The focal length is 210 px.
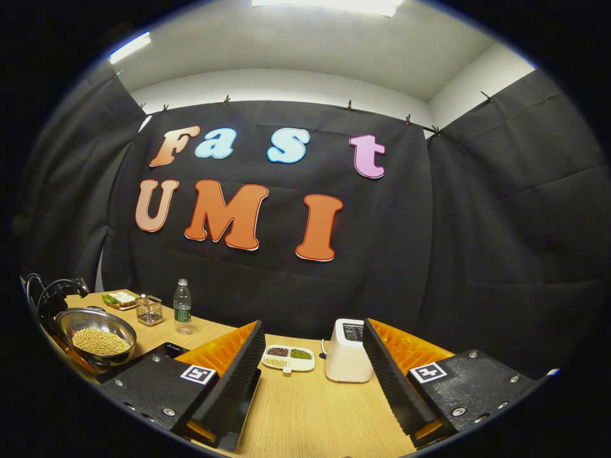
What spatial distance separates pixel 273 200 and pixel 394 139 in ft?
2.332

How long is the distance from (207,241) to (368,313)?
765 mm

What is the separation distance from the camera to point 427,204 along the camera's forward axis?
826 millimetres

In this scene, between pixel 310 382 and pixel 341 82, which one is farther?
pixel 341 82

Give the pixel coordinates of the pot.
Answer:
[98, 331]

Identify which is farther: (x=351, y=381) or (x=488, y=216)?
(x=488, y=216)

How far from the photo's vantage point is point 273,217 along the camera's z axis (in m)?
0.822

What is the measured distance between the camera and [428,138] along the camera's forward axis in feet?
3.278

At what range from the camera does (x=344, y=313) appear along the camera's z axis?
77.9cm

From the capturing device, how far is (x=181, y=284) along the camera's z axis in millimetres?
564

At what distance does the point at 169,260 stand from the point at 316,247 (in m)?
0.678

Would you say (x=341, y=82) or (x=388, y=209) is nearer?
(x=388, y=209)

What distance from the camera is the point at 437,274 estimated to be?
74.7cm

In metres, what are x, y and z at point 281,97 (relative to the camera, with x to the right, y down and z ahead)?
(-0.242, -1.432, 1.581)

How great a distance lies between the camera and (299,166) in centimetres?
84.2

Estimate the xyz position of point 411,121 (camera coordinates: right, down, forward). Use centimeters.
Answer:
(64.5, -76.6, 98.7)

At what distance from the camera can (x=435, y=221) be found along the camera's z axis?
32.85 inches

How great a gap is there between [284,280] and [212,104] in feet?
4.189
